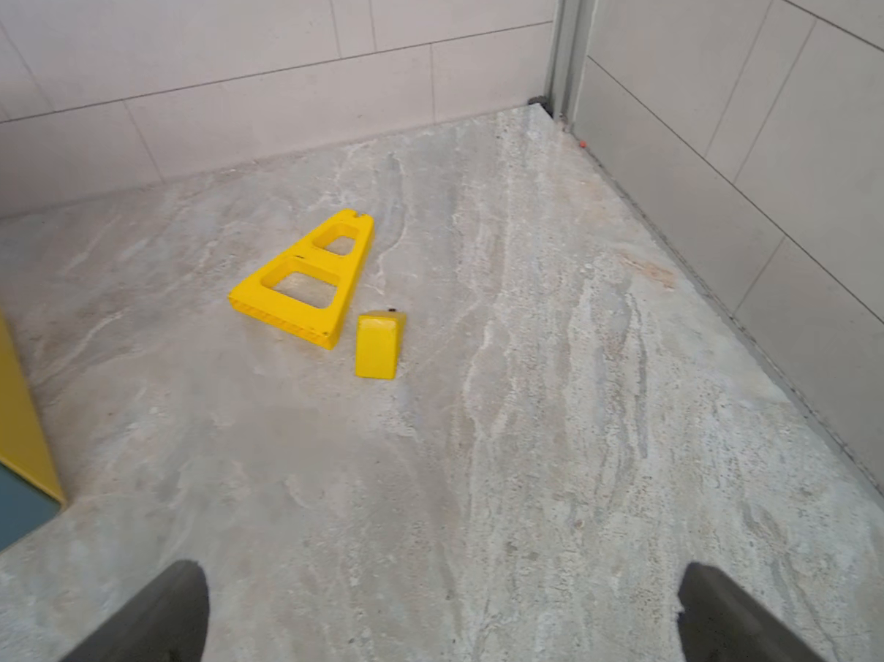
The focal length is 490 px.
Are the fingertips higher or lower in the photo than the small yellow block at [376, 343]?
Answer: Lower.
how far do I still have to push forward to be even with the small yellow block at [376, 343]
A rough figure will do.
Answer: 24 centimeters.
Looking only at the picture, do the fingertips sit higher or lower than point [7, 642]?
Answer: Higher.
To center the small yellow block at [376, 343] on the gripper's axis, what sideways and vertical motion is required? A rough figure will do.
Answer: Left: 5 centimeters, down: 10 centimeters.
